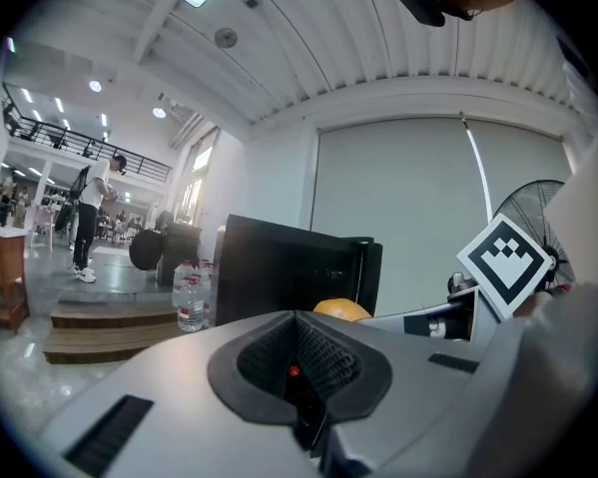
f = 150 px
**Find the depth of the fridge at pixel 275,269. (Unit: m)**
0.31

**Depth to point 304,250, please. (Unit: m)**
0.35

**farther from camera: point 343,108 than point 262,157? Answer yes or no.**
No

**How much farther from the camera is point 366,204 than point 424,257 (m)?**
0.32

**Give the range difference of point 409,117 relative to point 166,334. (Unit: m)**
0.27

**Report the point-to-point distance between point 304,250 and the fridge at pixel 275,269. (Unit: m)**
0.08

